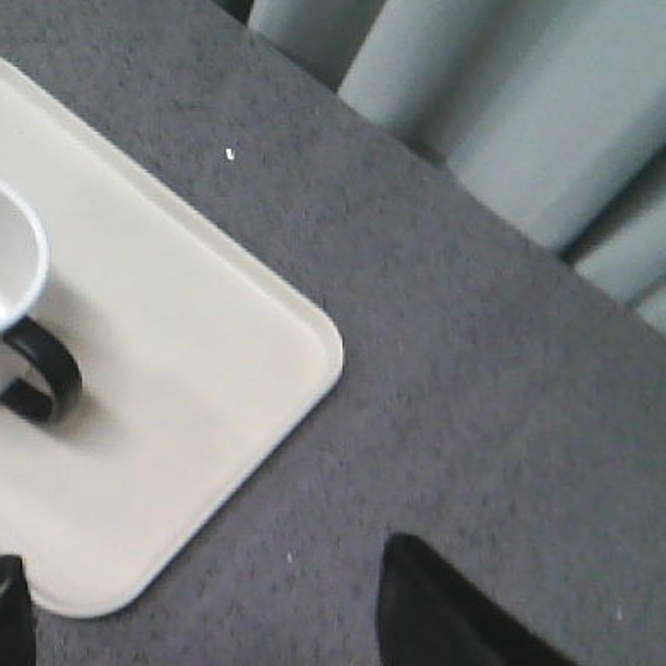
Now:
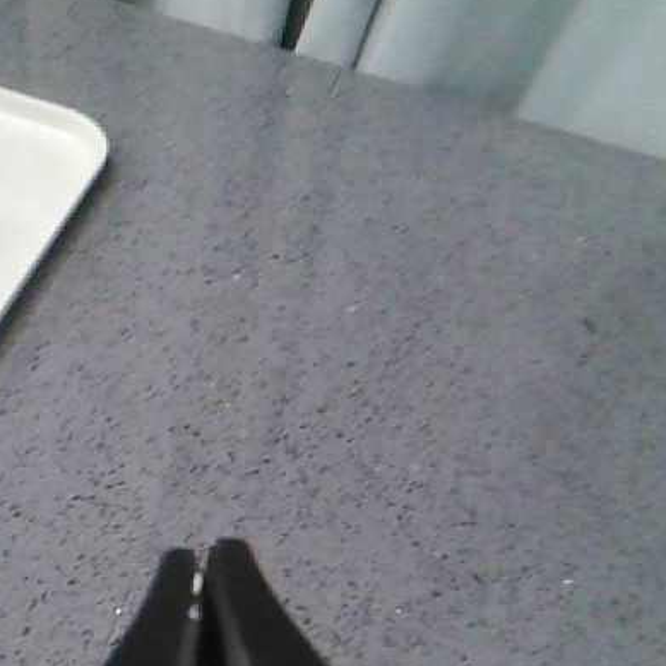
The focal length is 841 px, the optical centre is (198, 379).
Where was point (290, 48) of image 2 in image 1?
[570, 263]
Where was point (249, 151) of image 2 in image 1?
[480, 391]
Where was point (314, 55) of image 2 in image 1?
[595, 280]
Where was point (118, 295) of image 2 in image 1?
[297, 536]
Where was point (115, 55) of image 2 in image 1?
[390, 230]
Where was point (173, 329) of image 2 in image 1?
[334, 593]
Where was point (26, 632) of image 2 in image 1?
out of view
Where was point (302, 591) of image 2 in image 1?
out of view
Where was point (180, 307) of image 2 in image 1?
[349, 568]
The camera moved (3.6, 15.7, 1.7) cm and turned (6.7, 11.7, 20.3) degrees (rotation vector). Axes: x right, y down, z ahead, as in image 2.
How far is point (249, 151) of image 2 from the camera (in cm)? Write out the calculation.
Same point in image 1: (480, 391)
Lens distortion: small
With the camera's turn undone = (480, 391) rotated by (-6.7, -11.7, -20.3) degrees = (307, 420)
Disparity in y = 420 - 151 = 269 px
Pixels from centre = 420 - 379 = 41 px
Depth = (focal length × move down - pixels from centre × move ahead) / disparity = (841 × 15.7 - 41 × 1.7) / 269 = (13203.7 - 69.7) / 269 = 13134 / 269 = 48.8 cm
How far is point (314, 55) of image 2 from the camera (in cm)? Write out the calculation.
Same point in image 1: (595, 280)
Lens distortion: small
With the camera's turn undone = (595, 280) rotated by (-6.7, -11.7, -20.3) degrees = (364, 288)
Disparity in y = 288 - 55 = 233 px
Pixels from centre = 288 - 379 = -91 px
Depth = (focal length × move down - pixels from centre × move ahead) / disparity = (841 × 15.7 - (-91) × 1.7) / 233 = (13203.7 - (-154.7)) / 233 = 13358.4 / 233 = 57.3 cm
